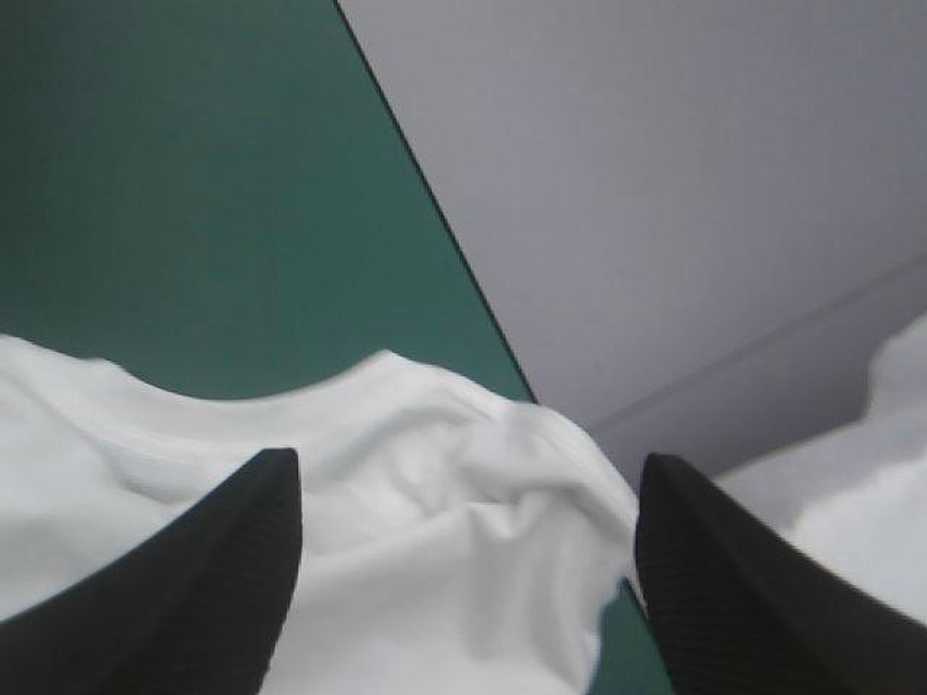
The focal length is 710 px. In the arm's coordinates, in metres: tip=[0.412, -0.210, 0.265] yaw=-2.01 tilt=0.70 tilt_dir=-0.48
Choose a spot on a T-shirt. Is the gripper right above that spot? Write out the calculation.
T-shirt: at (436, 581)
Going straight down, the gripper lands at: (444, 539)
Error right in the picture ≈ -0.002 m
Error up in the picture ≈ -0.016 m
Picture right, in the arm's axes = (cos(yaw), sin(yaw)) = (cos(-2.01), sin(-2.01)) = (-0.425, -0.905)
Picture up, in the arm's axes = (-sin(yaw), cos(yaw)) = (0.905, -0.425)
Move = error right × picture right + error up × picture up = -0.002 × (-0.425, -0.905) + (-0.016) × (0.905, -0.425) = (-0.014, 0.009) m
Target = tip + move = (0.412, -0.210) + (-0.014, 0.009) = (0.398, -0.201) m
Distance to move = √((-0.014)² + 0.009²) = 0.017 m
Lined up (within 0.02 m)? 0.017 < 0.02, so yes
